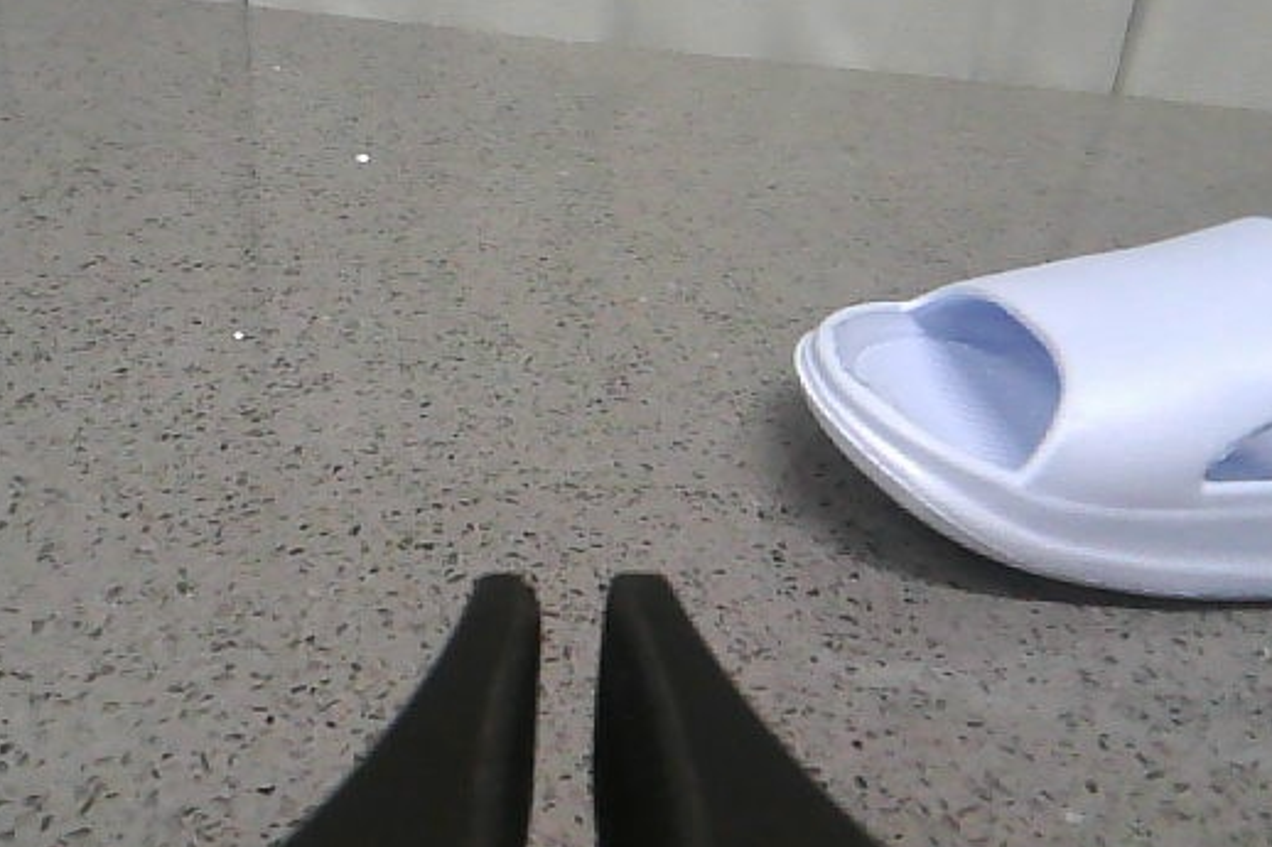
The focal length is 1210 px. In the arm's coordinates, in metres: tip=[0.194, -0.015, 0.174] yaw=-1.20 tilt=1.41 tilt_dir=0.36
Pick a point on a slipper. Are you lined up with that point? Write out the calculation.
Slipper: at (1128, 421)
Spot straight below the gripper: below the image
Offset right in the image ≈ 0.117 m
Offset up in the image ≈ 0.116 m
Image right, in the arm's axes = (cos(yaw), sin(yaw)) = (cos(-1.20), sin(-1.20)) = (0.362, -0.932)
Image up, in the arm's axes = (-sin(yaw), cos(yaw)) = (0.932, 0.362)
Move = offset right × image right + offset up × image up = 0.117 × (0.362, -0.932) + 0.116 × (0.932, 0.362) = (0.150, -0.067) m
New position = tip + move = (0.194, -0.015) + (0.150, -0.067) = (0.344, -0.082) m
Length of the move = √(0.150² + (-0.067)²) = 0.164 m
Lined up (within 0.02 m)? 0.164 ≥ 0.02, so no
